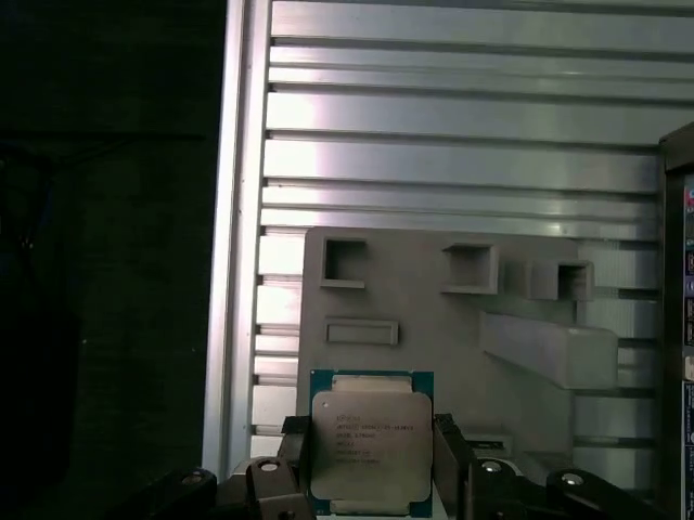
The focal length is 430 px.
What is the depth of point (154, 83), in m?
1.222
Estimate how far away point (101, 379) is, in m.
1.177
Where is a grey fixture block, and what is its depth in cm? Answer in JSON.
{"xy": [575, 356], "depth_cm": 19.9}
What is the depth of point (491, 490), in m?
0.101
